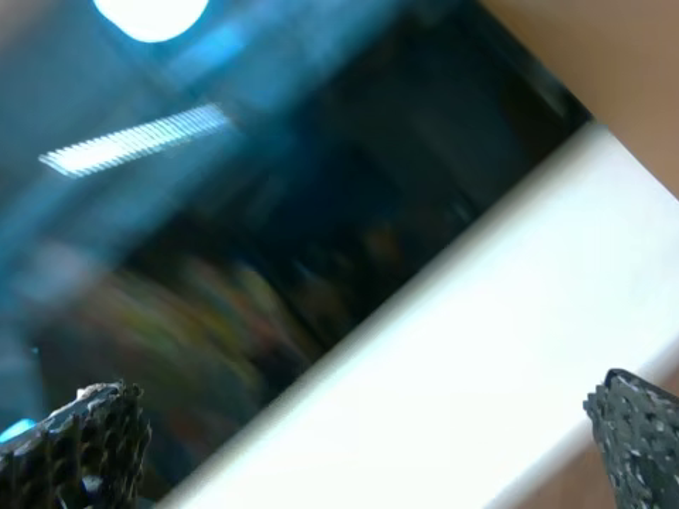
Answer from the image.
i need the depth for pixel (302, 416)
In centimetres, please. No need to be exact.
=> ~82 centimetres
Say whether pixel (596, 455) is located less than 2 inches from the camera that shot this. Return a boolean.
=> False
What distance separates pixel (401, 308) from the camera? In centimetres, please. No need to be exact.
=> ~82 centimetres
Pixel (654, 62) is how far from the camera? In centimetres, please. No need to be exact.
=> ~60 centimetres
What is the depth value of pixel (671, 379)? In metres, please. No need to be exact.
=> ~0.72 metres
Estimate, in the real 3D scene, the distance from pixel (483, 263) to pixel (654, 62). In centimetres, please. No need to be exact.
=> ~39 centimetres
